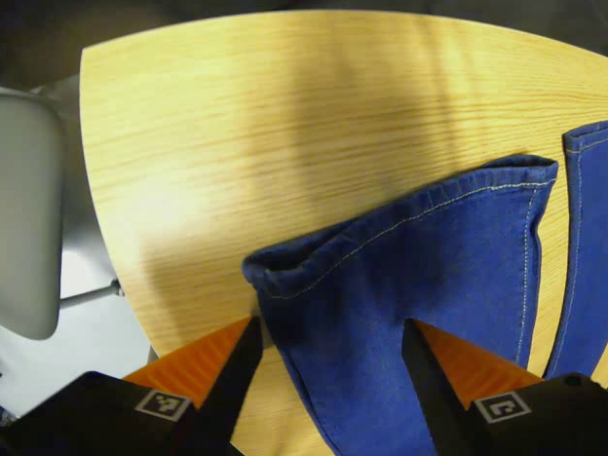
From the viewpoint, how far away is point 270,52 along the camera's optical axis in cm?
12.7

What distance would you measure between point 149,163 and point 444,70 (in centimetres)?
17.0

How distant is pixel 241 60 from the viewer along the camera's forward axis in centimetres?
12.5

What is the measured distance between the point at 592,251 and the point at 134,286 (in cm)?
37.0

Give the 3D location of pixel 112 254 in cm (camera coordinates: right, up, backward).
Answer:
(-9.3, -1.7, -13.1)

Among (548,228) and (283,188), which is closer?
(283,188)

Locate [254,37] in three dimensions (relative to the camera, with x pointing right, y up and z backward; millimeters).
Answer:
(-26, 103, -123)

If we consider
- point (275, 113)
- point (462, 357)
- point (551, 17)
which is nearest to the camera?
point (462, 357)

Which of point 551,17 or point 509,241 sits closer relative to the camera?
point 509,241

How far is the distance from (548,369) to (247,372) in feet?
1.102

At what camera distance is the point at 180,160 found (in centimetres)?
13.0

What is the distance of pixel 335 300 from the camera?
155 mm

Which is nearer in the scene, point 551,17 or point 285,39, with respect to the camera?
point 285,39

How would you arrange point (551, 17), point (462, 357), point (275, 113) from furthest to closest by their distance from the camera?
point (551, 17)
point (275, 113)
point (462, 357)

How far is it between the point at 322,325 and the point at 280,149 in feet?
0.336

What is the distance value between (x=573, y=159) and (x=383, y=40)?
0.191m

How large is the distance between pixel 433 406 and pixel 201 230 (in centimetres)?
12.8

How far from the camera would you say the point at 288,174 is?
142 mm

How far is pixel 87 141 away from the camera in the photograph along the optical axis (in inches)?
4.62

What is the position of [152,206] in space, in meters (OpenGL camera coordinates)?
(-0.070, 0.010, -0.131)

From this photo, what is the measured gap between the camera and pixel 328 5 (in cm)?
57.6

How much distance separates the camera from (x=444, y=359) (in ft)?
0.348

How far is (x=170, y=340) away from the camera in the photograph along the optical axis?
14.6 centimetres
